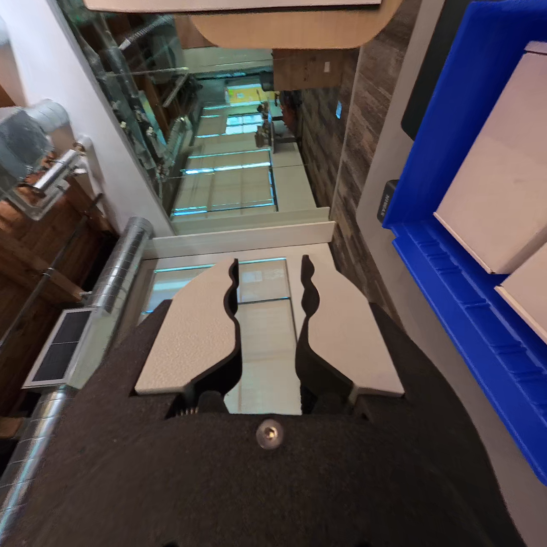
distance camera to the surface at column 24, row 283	220.7 cm
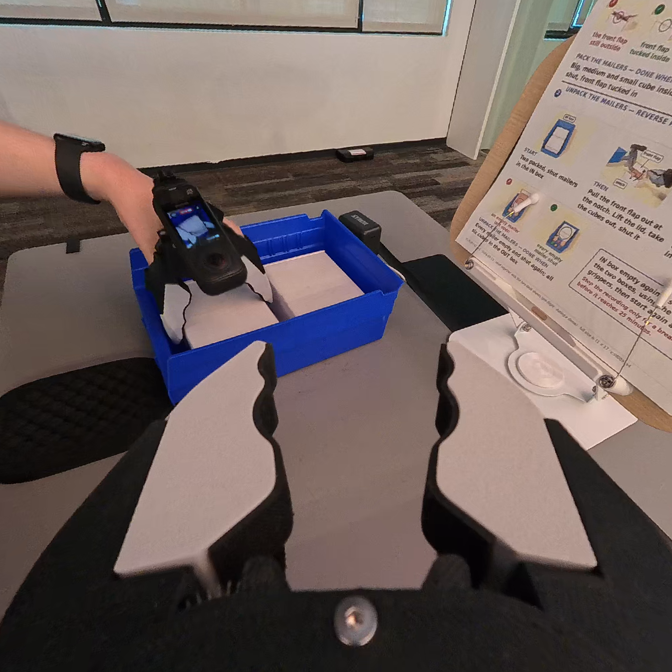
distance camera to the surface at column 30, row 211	228.5 cm
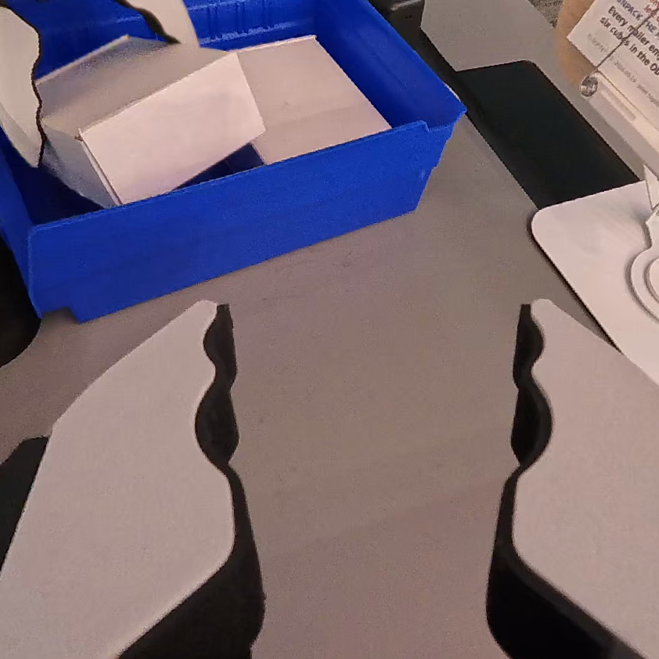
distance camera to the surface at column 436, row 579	34.8 cm
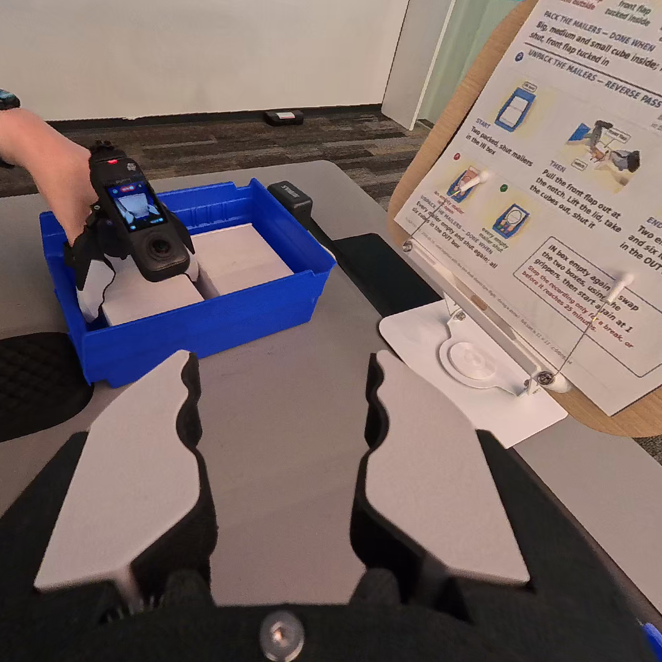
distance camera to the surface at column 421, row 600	6.4 cm
